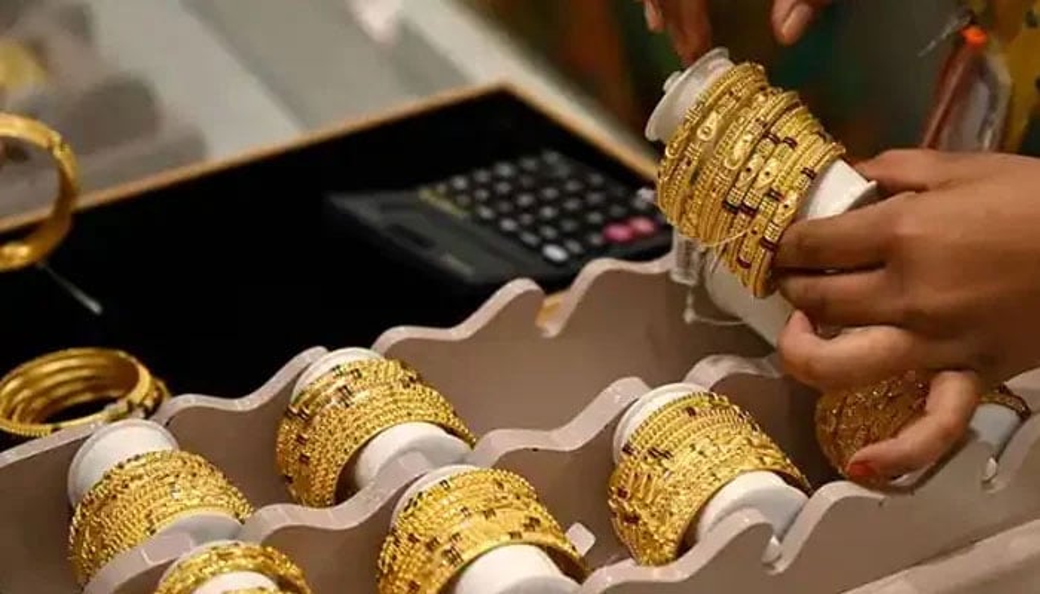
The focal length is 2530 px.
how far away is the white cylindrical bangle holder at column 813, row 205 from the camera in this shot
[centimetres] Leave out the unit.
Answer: 83.0
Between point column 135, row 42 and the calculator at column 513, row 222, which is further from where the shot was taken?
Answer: point column 135, row 42
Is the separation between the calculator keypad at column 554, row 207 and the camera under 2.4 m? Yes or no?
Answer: Yes.
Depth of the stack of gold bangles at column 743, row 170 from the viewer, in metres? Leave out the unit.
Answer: 0.834
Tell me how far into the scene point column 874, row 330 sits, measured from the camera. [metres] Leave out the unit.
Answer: 0.802
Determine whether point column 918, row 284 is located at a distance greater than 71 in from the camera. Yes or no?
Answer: No.
